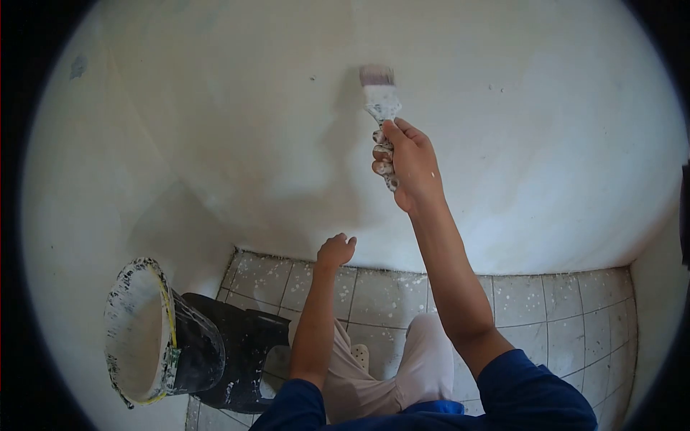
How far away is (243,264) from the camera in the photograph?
39.07 inches

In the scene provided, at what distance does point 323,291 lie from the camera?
1.214 feet

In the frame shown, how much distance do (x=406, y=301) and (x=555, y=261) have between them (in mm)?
749

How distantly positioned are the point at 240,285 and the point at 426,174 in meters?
1.027

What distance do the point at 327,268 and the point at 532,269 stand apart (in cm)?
93.4

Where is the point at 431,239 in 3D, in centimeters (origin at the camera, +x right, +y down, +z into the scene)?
(8.3, 3.0, 24.7)

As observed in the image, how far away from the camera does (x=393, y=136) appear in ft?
0.809

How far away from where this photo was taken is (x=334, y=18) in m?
0.257

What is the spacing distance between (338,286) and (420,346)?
46.2cm

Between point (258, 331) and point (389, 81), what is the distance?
1.952ft

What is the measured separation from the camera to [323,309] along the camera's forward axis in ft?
1.172

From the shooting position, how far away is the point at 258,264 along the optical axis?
0.981 m

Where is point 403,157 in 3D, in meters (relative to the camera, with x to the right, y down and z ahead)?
(0.046, -0.059, 0.226)

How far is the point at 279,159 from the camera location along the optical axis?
0.492m

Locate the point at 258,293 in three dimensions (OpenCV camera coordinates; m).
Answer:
(-0.463, 0.363, 0.885)

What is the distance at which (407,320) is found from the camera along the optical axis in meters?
0.785

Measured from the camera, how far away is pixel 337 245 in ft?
1.584
